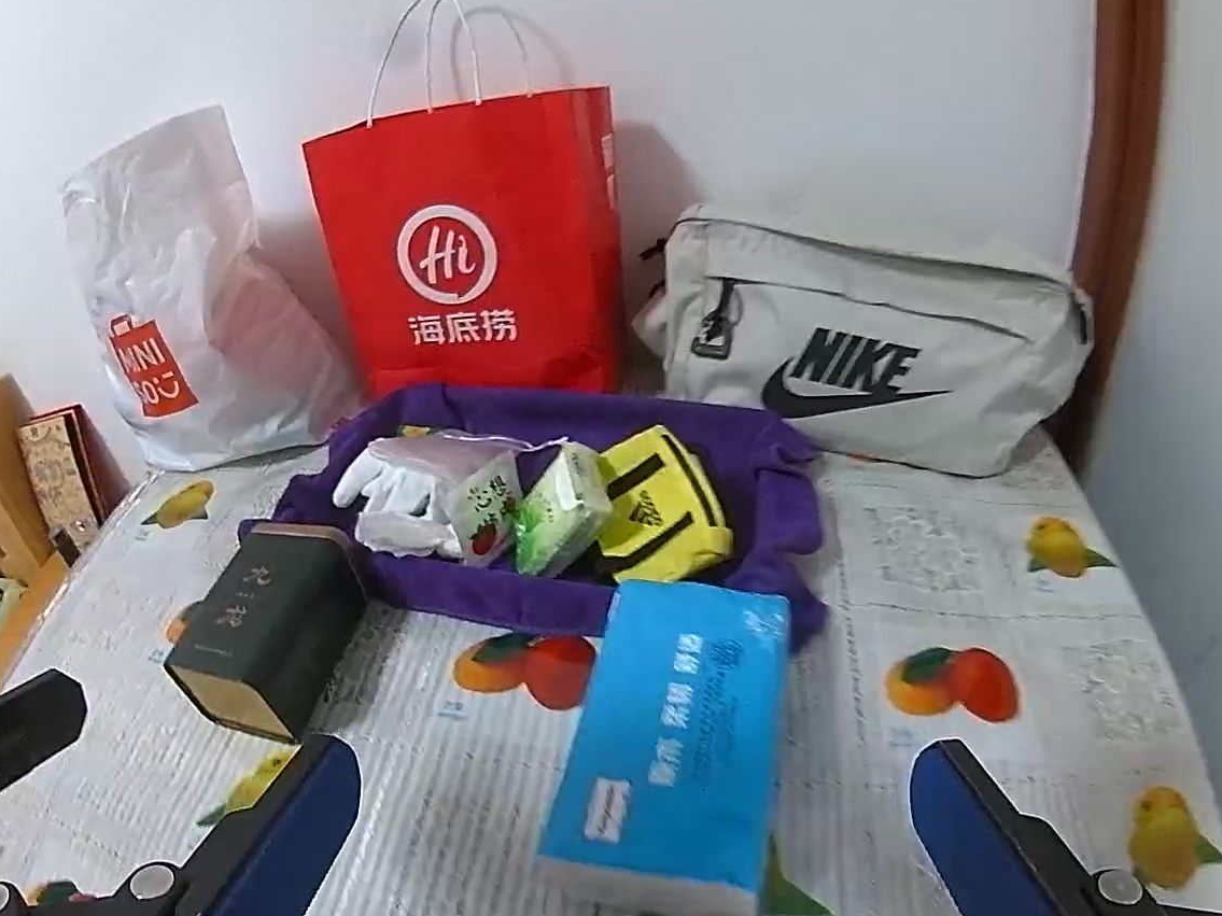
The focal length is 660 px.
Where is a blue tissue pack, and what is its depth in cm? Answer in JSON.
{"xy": [661, 815], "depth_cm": 24.2}
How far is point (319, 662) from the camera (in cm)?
35.2
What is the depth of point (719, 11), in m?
0.422
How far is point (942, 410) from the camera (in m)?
0.453
